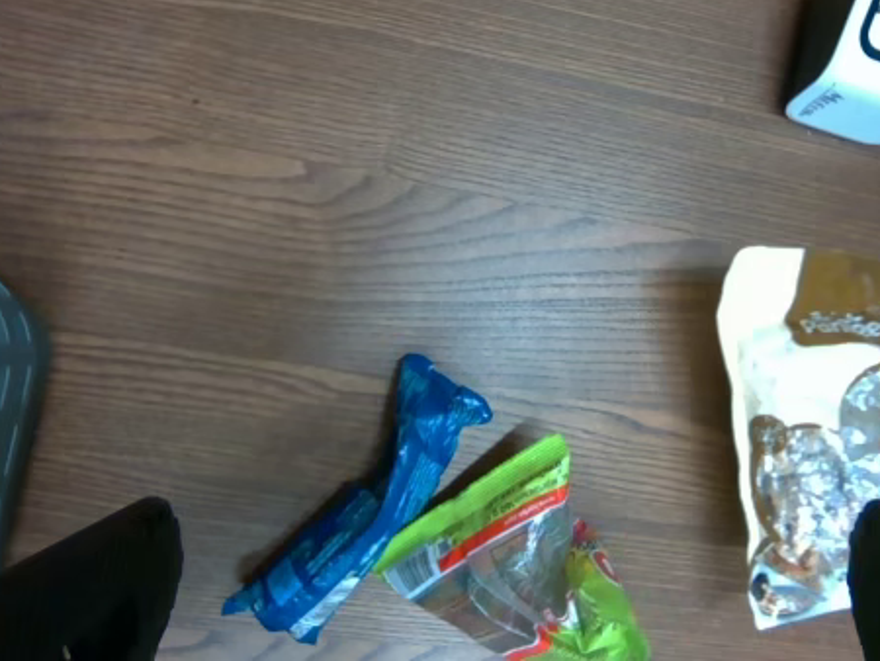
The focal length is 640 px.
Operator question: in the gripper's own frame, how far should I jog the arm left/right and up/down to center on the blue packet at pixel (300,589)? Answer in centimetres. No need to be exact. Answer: Left: 11 centimetres and down: 21 centimetres
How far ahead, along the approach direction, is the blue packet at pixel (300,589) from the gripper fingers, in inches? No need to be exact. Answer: 7 inches
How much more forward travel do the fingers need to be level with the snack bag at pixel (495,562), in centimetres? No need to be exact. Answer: 18 centimetres
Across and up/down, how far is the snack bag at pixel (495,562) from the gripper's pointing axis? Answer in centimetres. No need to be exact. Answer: Left: 1 centimetre and down: 20 centimetres
